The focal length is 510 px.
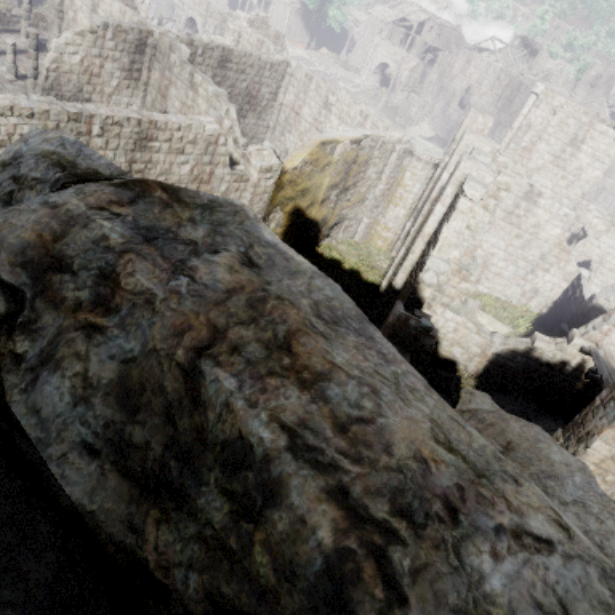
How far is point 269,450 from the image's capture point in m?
1.35

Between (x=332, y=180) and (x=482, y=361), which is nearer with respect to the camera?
(x=482, y=361)

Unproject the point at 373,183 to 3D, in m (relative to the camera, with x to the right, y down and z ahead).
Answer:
(3.68, -6.75, 29.42)

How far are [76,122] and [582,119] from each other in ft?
88.6

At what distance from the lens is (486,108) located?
65.1 meters

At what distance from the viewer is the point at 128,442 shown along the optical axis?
1569mm

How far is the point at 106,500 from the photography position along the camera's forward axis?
1.53 m

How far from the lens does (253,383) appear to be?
1508 millimetres

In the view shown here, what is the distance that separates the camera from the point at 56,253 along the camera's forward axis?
1.99m

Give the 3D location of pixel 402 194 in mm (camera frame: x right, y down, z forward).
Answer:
(5361, -6214, 29797)

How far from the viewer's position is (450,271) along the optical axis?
70.3ft

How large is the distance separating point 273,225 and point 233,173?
4.34 meters

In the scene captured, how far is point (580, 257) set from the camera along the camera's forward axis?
34.0m

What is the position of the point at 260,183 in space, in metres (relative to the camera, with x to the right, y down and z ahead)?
(-2.06, -5.26, 22.85)

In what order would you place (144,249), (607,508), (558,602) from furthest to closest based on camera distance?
(607,508)
(144,249)
(558,602)

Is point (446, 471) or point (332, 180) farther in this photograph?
point (332, 180)

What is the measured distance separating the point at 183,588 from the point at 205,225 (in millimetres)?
1322

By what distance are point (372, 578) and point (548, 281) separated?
31.9 metres

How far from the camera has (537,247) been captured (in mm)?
29250

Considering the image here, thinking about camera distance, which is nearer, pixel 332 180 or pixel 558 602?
pixel 558 602

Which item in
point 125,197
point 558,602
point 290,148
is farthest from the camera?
point 290,148

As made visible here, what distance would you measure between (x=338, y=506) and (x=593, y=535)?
4.37 m

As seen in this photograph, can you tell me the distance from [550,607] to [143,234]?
1777 mm
